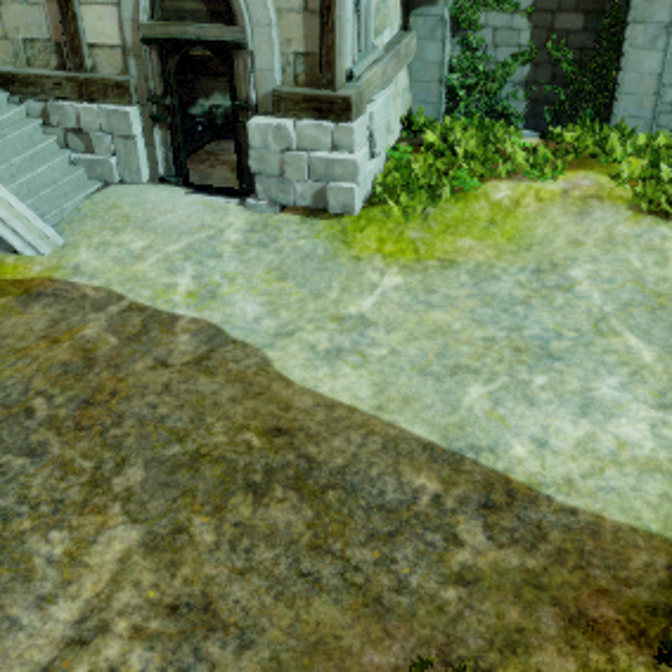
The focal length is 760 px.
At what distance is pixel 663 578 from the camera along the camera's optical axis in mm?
6240

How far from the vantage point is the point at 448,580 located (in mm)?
6349

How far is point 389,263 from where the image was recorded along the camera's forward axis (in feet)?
34.1

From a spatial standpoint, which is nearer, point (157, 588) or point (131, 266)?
point (157, 588)

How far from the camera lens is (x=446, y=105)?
14.4 m

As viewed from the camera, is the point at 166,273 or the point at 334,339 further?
the point at 166,273

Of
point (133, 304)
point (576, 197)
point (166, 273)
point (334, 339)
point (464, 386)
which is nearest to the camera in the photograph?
point (464, 386)

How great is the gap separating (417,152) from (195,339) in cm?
592

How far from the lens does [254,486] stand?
7.07m

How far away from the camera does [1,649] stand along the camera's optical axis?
5.73 m

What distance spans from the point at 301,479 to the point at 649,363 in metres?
4.10

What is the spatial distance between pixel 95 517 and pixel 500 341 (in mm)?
4785

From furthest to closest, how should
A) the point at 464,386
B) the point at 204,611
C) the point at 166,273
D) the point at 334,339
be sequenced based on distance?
the point at 166,273 → the point at 334,339 → the point at 464,386 → the point at 204,611

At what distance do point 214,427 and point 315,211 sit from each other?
195 inches

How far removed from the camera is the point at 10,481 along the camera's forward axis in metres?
7.11

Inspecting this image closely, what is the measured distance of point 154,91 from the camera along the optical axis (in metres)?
11.5

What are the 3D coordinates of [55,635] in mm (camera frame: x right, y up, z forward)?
(-2140, -2239, 5840)

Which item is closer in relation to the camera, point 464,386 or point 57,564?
point 57,564

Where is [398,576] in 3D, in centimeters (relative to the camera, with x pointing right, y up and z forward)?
(49, -193, 642)

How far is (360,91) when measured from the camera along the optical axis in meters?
10.7

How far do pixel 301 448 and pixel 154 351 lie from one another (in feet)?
7.91

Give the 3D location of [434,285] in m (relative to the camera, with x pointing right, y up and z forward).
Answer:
(1.26, 0.71, 9.92)

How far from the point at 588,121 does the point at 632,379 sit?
6384 mm
